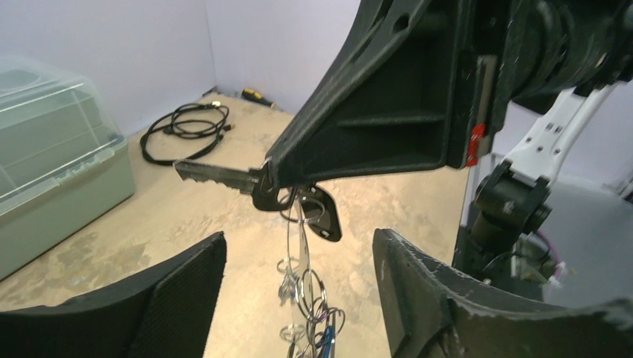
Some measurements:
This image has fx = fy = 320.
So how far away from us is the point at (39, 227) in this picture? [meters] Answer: 0.434 meters.
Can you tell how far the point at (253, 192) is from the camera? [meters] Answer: 0.136 meters.
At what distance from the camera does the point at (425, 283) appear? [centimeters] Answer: 8.9 centimeters.
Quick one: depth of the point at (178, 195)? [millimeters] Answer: 573 millimeters.
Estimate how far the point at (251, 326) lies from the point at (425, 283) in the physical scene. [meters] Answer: 0.363 meters.
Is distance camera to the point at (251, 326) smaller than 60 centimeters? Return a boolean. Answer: True
